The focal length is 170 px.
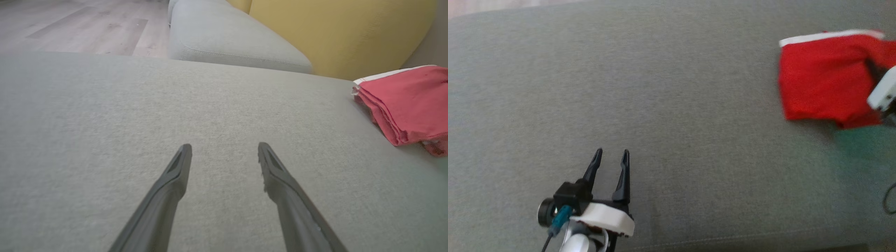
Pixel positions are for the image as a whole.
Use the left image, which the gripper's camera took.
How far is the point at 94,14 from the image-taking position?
5.728 feet

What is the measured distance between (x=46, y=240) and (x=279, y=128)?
0.24m

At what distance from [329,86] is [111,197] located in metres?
0.45

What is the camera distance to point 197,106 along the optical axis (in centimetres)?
23.1

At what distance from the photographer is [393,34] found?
556 millimetres

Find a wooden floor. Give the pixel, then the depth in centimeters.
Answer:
(80, 24), 144.5 centimeters

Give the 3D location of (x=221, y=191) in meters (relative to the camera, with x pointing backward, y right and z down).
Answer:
(-0.154, -0.002, 0.052)

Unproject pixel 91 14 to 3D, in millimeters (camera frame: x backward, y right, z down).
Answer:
(-1722, -1407, -1267)

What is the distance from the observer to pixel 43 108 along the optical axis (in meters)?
0.18

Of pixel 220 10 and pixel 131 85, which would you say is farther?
pixel 220 10

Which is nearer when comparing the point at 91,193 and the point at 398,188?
the point at 91,193

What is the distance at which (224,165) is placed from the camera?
0.17m

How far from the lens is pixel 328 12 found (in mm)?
681

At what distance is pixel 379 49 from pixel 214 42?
1.946ft

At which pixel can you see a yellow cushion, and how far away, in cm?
[343,31], 62.3 cm

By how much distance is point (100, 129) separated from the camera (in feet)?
0.58

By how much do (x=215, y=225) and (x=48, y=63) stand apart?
1.155 ft

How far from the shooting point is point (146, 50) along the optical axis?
1.28 m

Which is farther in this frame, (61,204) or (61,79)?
(61,79)
